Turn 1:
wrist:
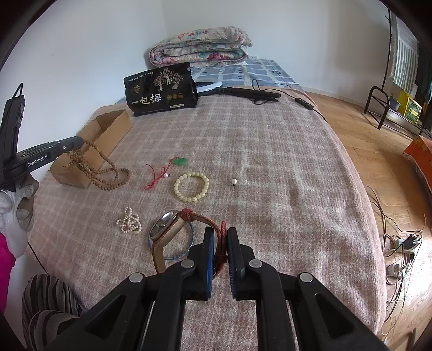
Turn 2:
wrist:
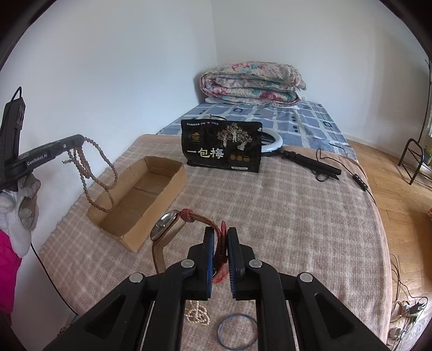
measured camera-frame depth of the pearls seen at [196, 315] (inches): 8.5
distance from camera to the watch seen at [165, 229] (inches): 5.0
